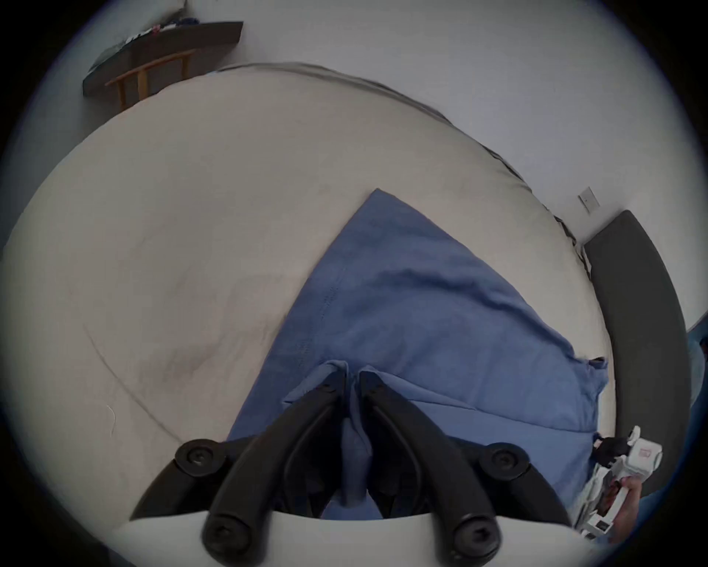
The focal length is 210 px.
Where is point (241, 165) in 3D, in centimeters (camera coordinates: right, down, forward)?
(-11.1, -11.7, 16.6)

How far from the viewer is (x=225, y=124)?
195mm

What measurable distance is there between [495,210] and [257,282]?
1.329 ft

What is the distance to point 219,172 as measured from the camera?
0.15 metres

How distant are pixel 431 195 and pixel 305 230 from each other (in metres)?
0.18

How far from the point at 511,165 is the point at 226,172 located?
1.12m

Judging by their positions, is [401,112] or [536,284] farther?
[401,112]

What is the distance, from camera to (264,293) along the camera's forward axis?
0.12m

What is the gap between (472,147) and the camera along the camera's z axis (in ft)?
1.82

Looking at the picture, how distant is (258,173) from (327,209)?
79 millimetres

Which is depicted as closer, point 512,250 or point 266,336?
point 266,336

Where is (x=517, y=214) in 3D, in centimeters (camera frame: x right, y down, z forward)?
(38.2, -16.4, 37.7)

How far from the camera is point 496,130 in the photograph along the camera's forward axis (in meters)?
0.61

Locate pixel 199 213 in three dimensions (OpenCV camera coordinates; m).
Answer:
(-0.122, -0.056, 0.130)

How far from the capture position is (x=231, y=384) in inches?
3.67

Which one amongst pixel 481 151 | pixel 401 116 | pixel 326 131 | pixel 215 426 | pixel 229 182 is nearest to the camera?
pixel 215 426

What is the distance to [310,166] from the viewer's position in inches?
7.62

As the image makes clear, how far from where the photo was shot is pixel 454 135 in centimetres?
53.1

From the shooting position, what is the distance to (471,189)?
0.32m

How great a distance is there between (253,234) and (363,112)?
384mm

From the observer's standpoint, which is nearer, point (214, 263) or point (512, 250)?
point (214, 263)

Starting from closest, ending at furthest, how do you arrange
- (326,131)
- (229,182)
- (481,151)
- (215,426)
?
(215,426)
(229,182)
(326,131)
(481,151)

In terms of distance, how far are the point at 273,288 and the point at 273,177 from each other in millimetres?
114
